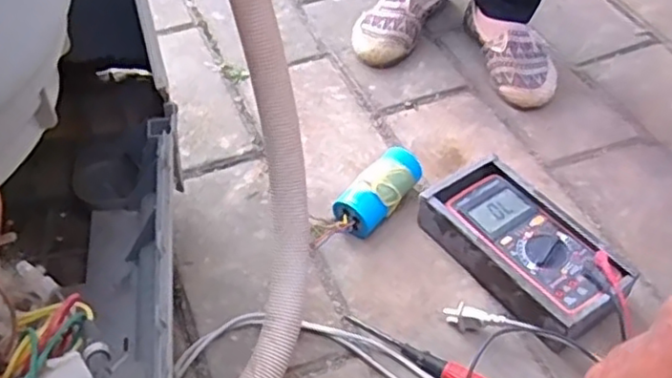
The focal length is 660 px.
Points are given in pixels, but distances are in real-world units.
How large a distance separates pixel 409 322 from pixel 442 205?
0.125 metres

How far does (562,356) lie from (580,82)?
0.431 metres

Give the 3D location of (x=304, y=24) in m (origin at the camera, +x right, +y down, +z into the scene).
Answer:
(-0.048, -0.253, 1.023)

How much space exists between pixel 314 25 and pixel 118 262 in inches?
21.20

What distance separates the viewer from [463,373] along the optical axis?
0.593m

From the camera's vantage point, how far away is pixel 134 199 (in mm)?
661

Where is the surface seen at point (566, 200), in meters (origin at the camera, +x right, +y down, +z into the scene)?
(0.262, 0.014, 0.752)

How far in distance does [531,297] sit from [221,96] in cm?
49.1

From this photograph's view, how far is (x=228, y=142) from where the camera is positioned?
83.2 cm

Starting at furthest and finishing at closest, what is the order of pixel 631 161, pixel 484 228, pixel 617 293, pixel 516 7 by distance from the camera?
pixel 516 7 > pixel 631 161 > pixel 484 228 > pixel 617 293

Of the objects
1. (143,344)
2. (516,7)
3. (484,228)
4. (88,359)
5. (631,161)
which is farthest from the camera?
(516,7)

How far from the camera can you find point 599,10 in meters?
1.031

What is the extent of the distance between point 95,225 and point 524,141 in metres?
0.511

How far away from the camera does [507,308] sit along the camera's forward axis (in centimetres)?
64.9

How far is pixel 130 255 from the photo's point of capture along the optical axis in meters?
0.616

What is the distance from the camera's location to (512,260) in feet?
2.137

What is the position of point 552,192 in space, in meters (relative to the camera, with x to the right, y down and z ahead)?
(0.248, 0.004, 0.761)

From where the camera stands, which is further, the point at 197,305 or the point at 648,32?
the point at 648,32

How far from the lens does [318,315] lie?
0.659m

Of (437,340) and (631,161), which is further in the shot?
(631,161)

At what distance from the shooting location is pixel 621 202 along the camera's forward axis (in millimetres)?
761

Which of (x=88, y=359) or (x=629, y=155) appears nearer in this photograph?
(x=88, y=359)

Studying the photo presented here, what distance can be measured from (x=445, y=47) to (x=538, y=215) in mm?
365
